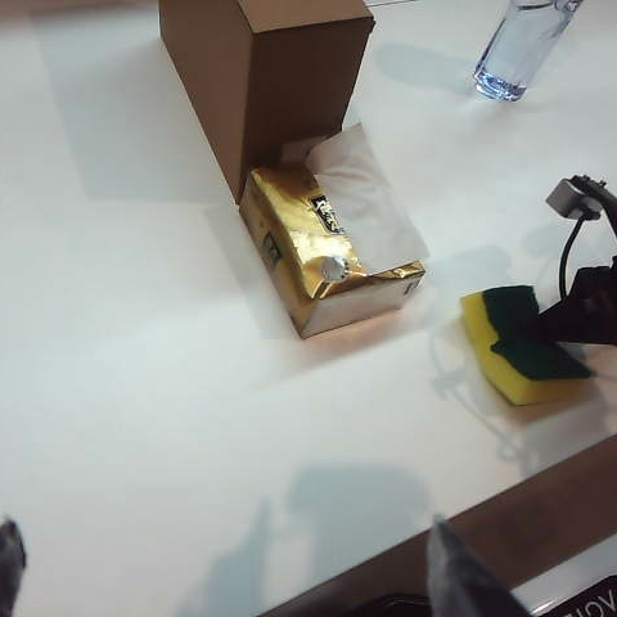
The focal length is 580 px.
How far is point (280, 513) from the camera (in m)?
0.402
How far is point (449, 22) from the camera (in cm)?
72.1
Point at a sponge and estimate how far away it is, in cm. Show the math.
Pixel: (531, 372)
Endpoints: (480, 293), (556, 400)
Span in pixels = √((556 - 480)² + (400 - 293)²) = 131 px
True span ≈ 10.4 cm
Depth = focal length · true span / span in pixels = 580 · 10.4 / 131 = 46.0 cm
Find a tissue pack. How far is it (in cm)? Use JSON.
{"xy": [328, 292], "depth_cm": 43.1}
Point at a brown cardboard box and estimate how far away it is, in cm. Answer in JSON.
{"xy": [268, 67], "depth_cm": 40.7}
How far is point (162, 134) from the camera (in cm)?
55.6
